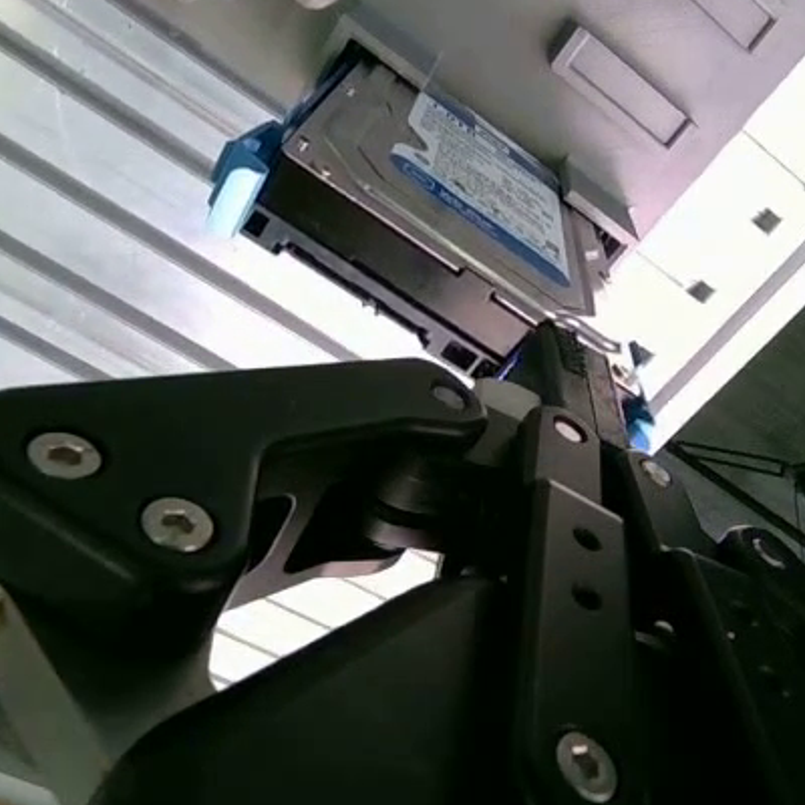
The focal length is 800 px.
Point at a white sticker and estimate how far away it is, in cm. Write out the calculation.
Location: (469, 166)
Opposite edges: (409, 123), (564, 235)
Apparent size = √((564 − 409)² + (235 − 123)²) = 191 px
True size ≈ 5.7 cm
Depth = focal length × true size / apparent size = 800 × 5.7 / 191 = 23.9 cm
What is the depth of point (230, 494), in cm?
7.9
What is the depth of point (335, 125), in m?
0.190
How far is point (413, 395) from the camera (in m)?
0.109
